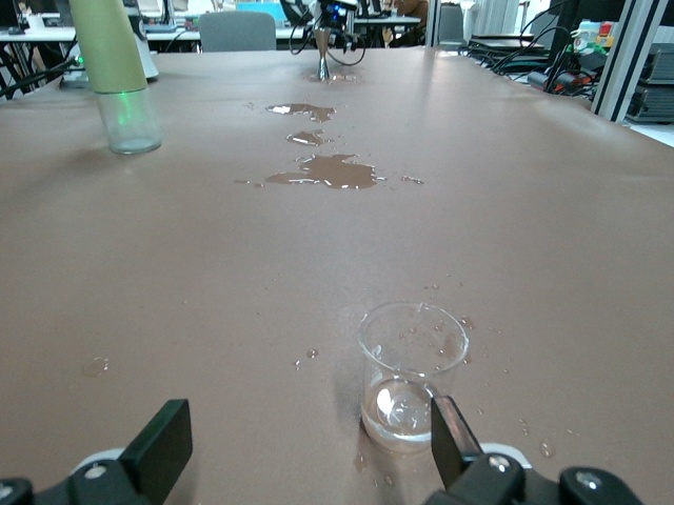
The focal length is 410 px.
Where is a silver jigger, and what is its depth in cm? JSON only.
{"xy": [321, 34], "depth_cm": 113.5}
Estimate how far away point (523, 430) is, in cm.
21.5
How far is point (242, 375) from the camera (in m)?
0.247
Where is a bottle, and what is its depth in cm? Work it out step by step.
Pixel: (113, 65)
Edge pixels: (90, 81), (141, 66)
Size in pixels = sqrt((141 - 90)^2 + (81 - 66)^2) = 53 px
Real size ≈ 6.8 cm
Distance from the camera = focal length * real size / size in pixels = 410 * 6.8 / 53 = 52.6 cm
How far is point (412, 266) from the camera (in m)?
0.343
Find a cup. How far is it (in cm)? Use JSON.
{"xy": [413, 344], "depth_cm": 26.7}
